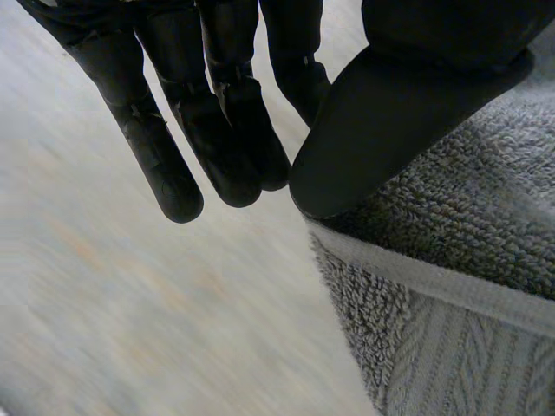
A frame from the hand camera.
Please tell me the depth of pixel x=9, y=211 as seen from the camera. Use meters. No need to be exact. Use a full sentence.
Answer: In camera coordinates, pixel x=9, y=211 has a depth of 0.53 m.
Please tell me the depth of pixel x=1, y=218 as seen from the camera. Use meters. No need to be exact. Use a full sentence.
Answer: In camera coordinates, pixel x=1, y=218 has a depth of 0.53 m.
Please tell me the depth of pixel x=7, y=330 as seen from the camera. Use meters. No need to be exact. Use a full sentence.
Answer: In camera coordinates, pixel x=7, y=330 has a depth of 0.51 m.
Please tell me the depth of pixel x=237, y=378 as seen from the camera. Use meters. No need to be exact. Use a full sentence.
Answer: In camera coordinates, pixel x=237, y=378 has a depth of 0.50 m.
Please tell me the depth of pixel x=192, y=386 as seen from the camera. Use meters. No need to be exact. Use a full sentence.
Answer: In camera coordinates, pixel x=192, y=386 has a depth of 0.50 m.
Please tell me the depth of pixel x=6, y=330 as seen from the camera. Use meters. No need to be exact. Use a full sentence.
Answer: In camera coordinates, pixel x=6, y=330 has a depth of 0.51 m.
